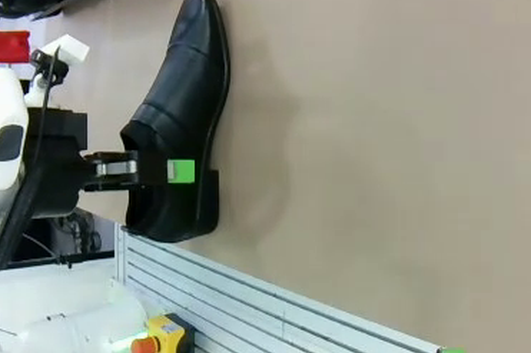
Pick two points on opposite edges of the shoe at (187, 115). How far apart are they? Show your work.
Actual size ≈ 8.5 cm
Opposite edges: (136, 111), (218, 118)
Size in the image = √((218 - 136)² + (118 - 111)²) = 82 px
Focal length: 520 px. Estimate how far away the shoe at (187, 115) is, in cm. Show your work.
Distance = focal length × actual size / size in the image = 520 × 8.5 / 82 = 53.9 cm
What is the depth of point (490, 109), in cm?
33.8
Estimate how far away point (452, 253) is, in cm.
37.1
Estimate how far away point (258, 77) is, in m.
0.502
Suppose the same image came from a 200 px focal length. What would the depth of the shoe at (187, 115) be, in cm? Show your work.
Distance = focal length × actual size / size in the image = 200 × 8.5 / 82 = 20.7 cm
